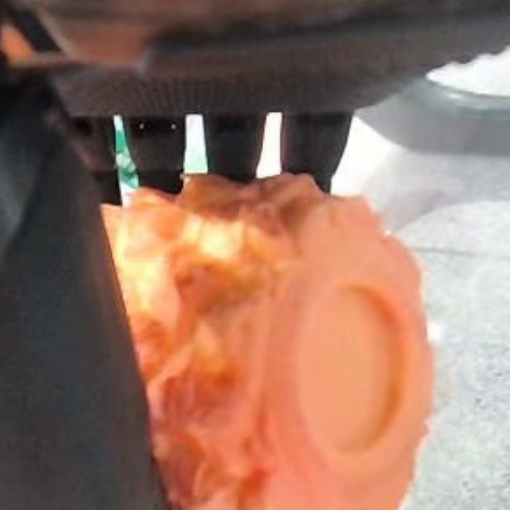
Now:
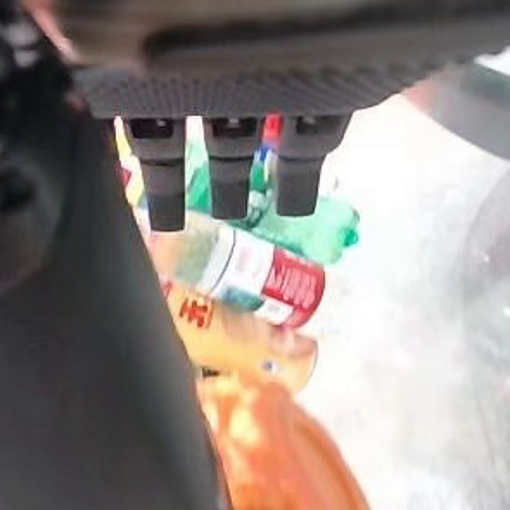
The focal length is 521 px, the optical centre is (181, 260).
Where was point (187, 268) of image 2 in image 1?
hidden
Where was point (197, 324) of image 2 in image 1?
hidden
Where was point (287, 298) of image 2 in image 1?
hidden
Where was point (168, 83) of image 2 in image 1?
on the gripper
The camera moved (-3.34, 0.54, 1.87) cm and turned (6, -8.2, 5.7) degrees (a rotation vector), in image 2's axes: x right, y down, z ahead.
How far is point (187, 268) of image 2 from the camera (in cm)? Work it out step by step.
Match in image 1: hidden, so can't triangulate
Estimated depth ≈ 38.8 cm
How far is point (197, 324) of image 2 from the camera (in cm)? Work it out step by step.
Match in image 1: hidden, so can't triangulate
Estimated depth ≈ 40.4 cm
